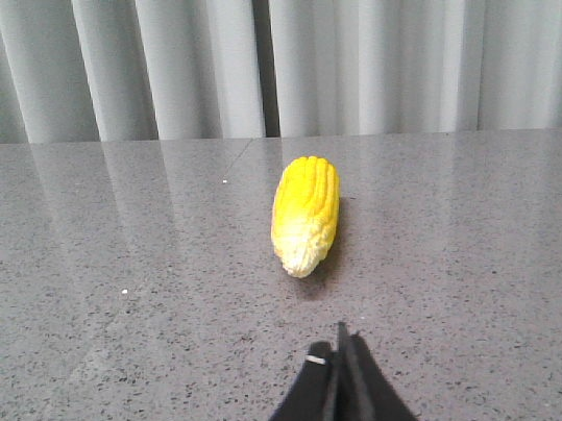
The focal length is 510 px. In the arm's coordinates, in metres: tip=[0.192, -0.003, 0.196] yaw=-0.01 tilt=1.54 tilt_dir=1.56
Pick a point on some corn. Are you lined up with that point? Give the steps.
Corn: at (306, 213)
Going straight down, the gripper lands: below the picture
Error right in the picture ~ -0.023 m
Error up in the picture ~ 0.224 m
Picture right, in the arm's axes = (cos(yaw), sin(yaw)) = (cos(-0.01), sin(-0.01)) = (1.000, -0.010)
Picture up, in the arm's axes = (-sin(yaw), cos(yaw)) = (0.010, 1.000)
Move = error right * picture right + error up * picture up = -0.023 * (1.000, -0.010) + 0.224 * (0.010, 1.000) = (-0.021, 0.224) m
New position = tip + move = (0.192, -0.003) + (-0.021, 0.224) = (0.171, 0.221) m
Distance to move = sqrt((-0.021)**2 + 0.224**2) = 0.225 m
Lined up (within 0.02 m)? 0.225 >= 0.02, so no
